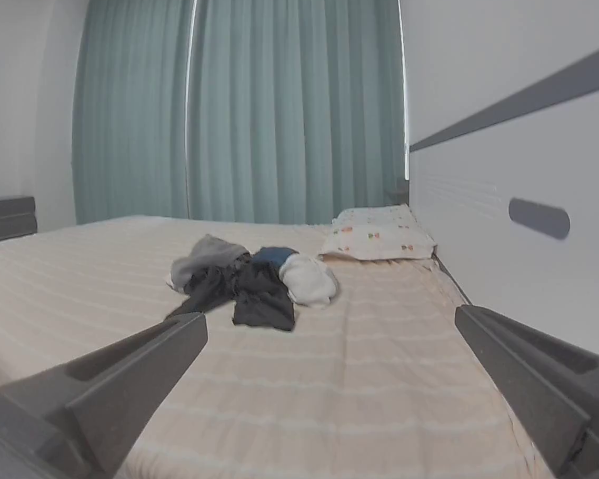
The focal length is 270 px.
Query: what is distance of the spot at 211,4 to the camera
(Unit: inches)
Result: Looks like 66.8 inches.
Query: What distance is the spot at 475,182 from the camera at in inches?
Result: About 20.6 inches from the camera.
Query: Nearer to camera: the spot at 293,282, or the spot at 94,45?
Result: The spot at 293,282 is the nearer one.
Query: What's the as-the-crow-flies distance from the spot at 211,4 to the spot at 475,182 in inches?
Result: It comes to 96.6 inches.
